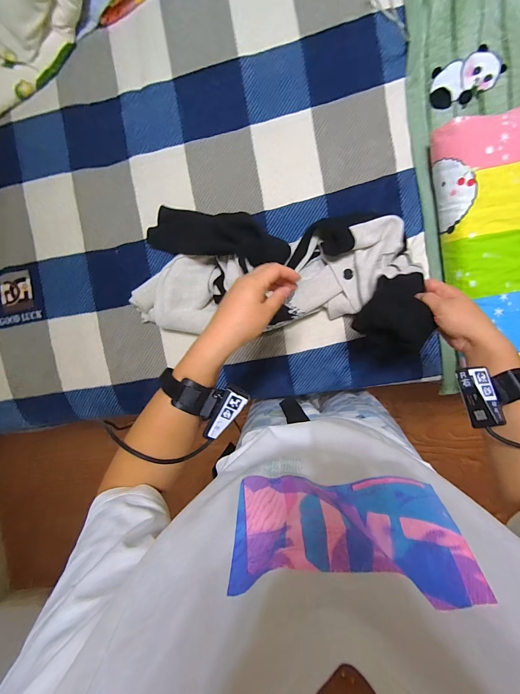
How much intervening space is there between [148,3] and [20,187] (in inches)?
19.97

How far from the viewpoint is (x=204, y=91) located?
27.06 inches

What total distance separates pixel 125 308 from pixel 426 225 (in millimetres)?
695

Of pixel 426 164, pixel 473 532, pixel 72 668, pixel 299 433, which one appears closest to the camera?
pixel 72 668

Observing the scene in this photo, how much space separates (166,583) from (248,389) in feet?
1.723

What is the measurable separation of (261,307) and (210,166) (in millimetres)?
504

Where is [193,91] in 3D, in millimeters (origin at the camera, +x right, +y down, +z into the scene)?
(-148, -568, 691)

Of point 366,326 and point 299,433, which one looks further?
point 366,326

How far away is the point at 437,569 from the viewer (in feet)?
0.672

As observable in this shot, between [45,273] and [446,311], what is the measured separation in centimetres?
86.6

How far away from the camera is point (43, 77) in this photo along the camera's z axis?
28.65 inches

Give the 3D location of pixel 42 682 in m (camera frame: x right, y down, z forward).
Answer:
(-0.121, 0.187, 0.173)

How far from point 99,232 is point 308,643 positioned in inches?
32.38

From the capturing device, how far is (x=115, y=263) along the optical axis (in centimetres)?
74.2

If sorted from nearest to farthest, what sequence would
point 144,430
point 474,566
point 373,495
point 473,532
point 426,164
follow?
point 474,566 < point 473,532 < point 373,495 < point 144,430 < point 426,164

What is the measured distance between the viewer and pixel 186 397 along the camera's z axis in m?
0.352

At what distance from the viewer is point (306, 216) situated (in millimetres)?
672

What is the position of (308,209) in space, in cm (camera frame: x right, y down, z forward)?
(10.5, -29.8, 67.4)

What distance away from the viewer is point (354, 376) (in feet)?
2.327

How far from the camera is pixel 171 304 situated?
0.663 meters

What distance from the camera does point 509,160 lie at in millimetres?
526

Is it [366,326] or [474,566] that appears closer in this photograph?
[474,566]

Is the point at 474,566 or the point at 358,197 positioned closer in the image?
the point at 474,566
